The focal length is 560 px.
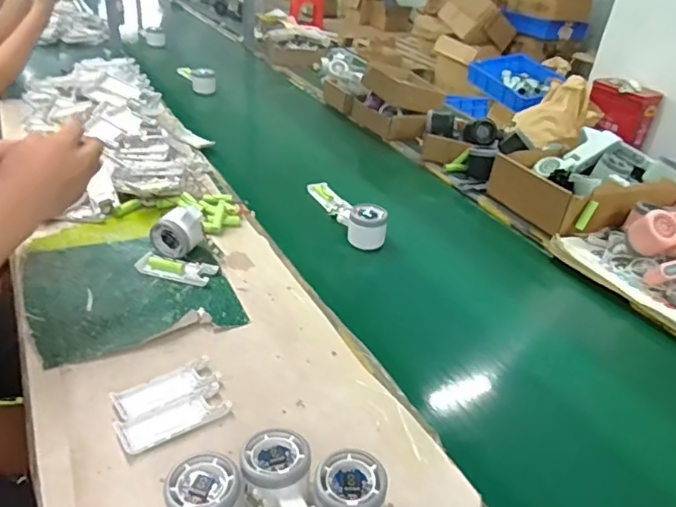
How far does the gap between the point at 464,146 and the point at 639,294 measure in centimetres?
45.1

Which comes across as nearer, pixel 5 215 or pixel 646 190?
pixel 5 215

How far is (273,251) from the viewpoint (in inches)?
31.22

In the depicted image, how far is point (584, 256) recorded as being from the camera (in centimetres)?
82.4

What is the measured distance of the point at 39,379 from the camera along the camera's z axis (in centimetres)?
55.0

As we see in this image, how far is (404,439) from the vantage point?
1.725 feet

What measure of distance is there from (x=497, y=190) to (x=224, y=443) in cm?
68.3

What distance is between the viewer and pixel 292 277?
73.7 centimetres

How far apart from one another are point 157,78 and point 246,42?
11.84 inches

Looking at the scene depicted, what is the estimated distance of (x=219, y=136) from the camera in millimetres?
1944

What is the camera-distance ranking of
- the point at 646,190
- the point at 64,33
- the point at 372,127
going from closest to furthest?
the point at 646,190
the point at 372,127
the point at 64,33

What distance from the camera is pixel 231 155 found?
1.943 meters

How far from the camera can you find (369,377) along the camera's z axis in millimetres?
594

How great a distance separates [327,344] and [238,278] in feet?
0.544

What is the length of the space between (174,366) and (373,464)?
25.1 centimetres

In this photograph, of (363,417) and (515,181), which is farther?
(515,181)

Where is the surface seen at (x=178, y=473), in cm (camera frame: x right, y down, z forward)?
(-12.4, 17.0, 42.2)

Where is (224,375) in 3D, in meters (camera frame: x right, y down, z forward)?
(-0.118, 0.127, 0.574)

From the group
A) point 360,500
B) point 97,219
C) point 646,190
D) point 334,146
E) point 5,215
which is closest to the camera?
point 360,500

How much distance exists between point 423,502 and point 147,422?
0.863 ft

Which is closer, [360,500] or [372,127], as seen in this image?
[360,500]

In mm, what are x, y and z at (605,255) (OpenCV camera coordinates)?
(397, 4, 838)

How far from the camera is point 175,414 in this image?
52.5 cm
